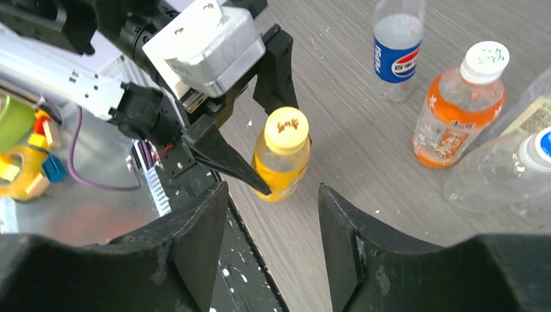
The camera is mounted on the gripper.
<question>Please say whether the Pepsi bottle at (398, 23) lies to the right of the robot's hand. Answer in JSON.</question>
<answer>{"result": true}</answer>
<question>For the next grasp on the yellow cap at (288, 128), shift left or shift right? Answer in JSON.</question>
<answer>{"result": "right"}</answer>
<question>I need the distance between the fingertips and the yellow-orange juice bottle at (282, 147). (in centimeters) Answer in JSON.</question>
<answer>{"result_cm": 4.7}</answer>
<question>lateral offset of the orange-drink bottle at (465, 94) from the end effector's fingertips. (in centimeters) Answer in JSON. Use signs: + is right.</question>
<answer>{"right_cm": 17.5}</answer>
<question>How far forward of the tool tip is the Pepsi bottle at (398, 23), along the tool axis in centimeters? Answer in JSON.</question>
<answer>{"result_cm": 23.6}</answer>
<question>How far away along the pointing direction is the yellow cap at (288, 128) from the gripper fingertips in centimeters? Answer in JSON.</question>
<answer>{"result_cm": 5.4}</answer>
